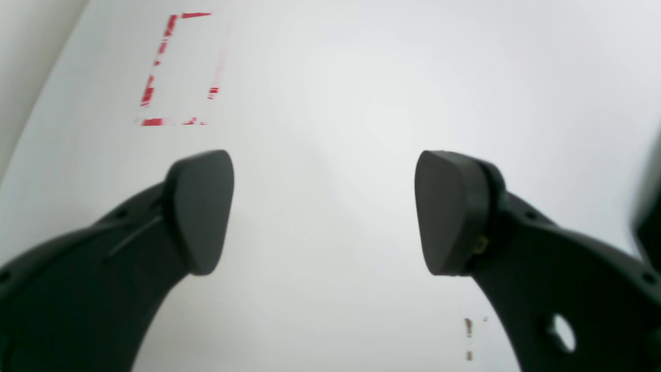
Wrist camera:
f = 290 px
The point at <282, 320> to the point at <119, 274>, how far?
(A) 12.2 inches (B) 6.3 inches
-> B
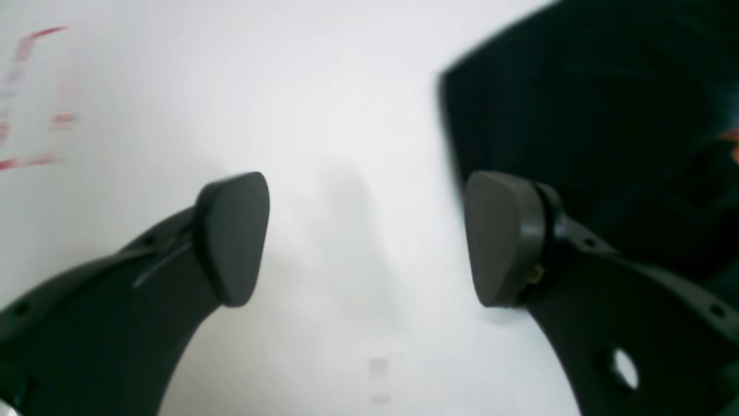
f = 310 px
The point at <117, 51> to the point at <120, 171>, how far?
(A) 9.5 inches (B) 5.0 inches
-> B
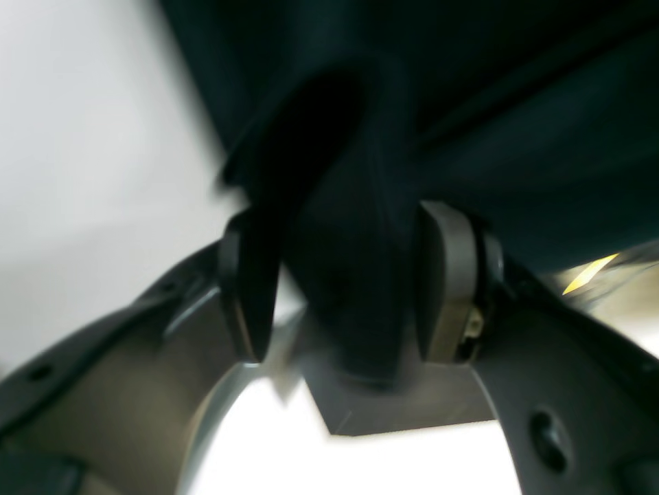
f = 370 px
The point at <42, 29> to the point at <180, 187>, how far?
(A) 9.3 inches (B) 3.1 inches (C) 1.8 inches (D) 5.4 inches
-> B
